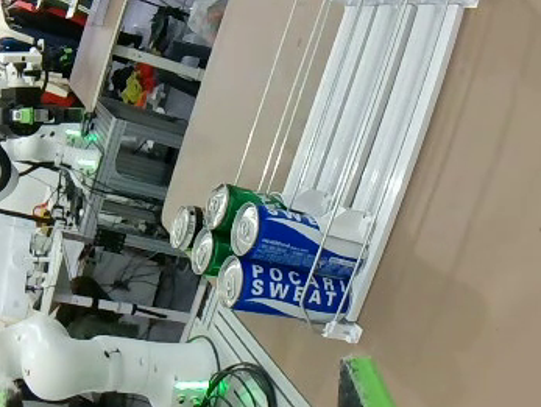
Estimate the real-world distance between the spot at pixel column 359, row 169 and the spot at pixel column 309, row 25. Measure in mm.
I'd say 294 millimeters.
Estimate the real-world distance between the spot at pixel column 0, row 181 and the spot at pixel column 303, row 7. Measure in mm.
I'd say 631 millimeters.
Estimate the real-world distance between the spot at pixel column 208, row 359 and the spot at pixel column 535, row 230. Measure in mm.
I'd say 828 millimeters.
How far into the scene is the spot at pixel column 0, row 181, counting from the camera? Measure in mm.
Looks like 980 millimeters.
